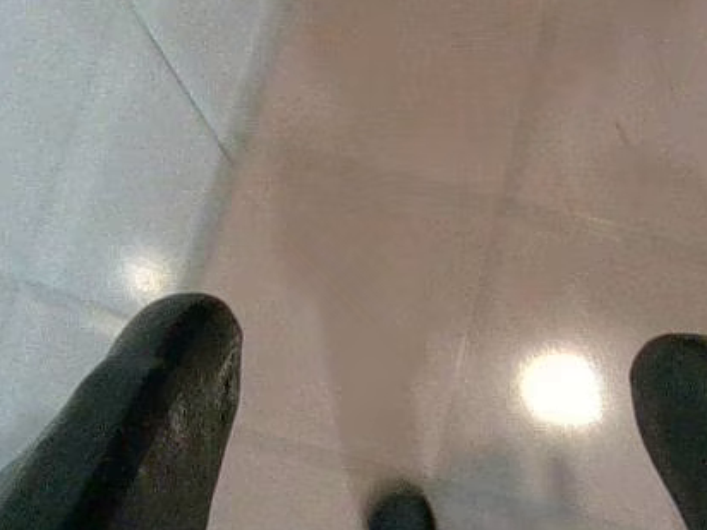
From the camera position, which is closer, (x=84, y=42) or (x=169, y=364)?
(x=169, y=364)

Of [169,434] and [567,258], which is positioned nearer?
[169,434]

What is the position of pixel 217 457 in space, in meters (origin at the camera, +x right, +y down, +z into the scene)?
(-0.018, 0.025, 0.093)

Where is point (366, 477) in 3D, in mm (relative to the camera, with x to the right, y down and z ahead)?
(13, 199, 645)

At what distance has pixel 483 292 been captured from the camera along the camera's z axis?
67.1 cm

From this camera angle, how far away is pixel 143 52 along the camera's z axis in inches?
19.88

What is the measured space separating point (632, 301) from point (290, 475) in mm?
367

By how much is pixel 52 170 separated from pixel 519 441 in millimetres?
451

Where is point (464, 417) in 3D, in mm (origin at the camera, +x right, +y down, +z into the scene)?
(105, 144, 649)

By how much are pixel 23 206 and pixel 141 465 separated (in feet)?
1.31

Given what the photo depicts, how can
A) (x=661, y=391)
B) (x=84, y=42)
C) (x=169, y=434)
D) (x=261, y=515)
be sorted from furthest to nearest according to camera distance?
1. (x=261, y=515)
2. (x=84, y=42)
3. (x=661, y=391)
4. (x=169, y=434)

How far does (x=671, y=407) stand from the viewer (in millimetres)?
90

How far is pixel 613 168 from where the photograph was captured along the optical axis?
685mm

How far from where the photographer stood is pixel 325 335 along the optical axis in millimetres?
674

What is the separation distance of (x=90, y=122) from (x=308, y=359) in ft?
0.99

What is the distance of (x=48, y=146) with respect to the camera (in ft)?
1.41

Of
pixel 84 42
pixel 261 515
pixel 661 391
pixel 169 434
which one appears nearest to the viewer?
pixel 169 434

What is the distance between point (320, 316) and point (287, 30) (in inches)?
11.66

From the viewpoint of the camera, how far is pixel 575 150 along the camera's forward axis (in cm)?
69.1

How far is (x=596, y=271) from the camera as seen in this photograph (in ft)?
2.19

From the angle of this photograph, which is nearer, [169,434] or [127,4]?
[169,434]

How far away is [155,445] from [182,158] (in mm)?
575

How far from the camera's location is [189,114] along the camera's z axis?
0.60m
